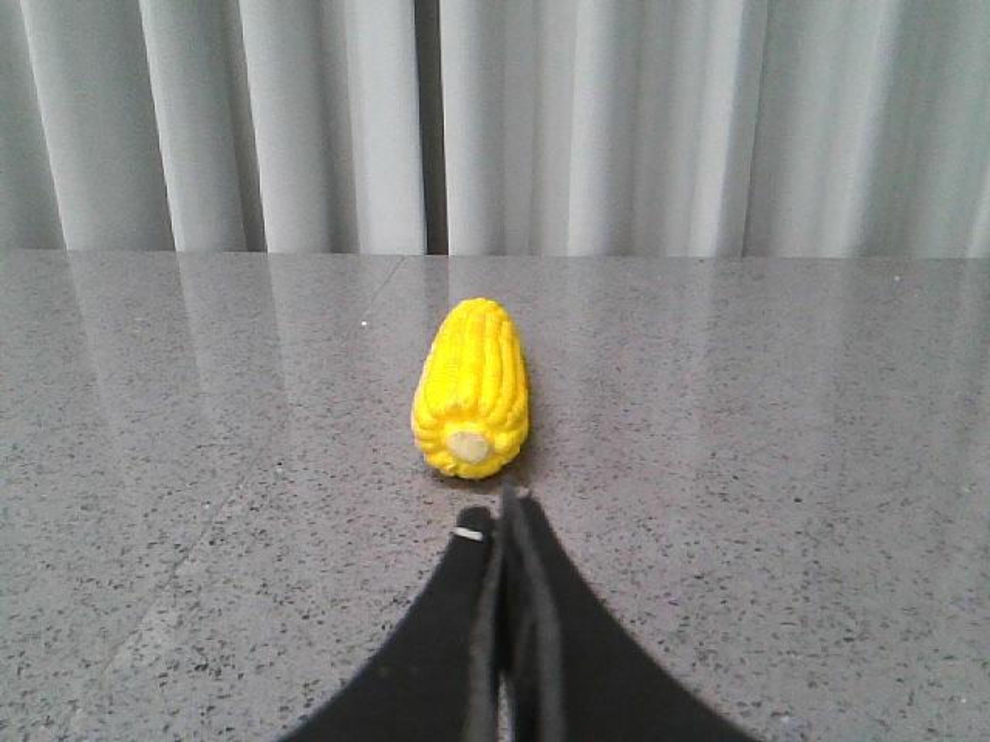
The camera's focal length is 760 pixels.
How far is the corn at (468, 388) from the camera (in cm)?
34.2
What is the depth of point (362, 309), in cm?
56.2
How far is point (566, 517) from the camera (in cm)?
30.5
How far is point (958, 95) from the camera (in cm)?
63.9
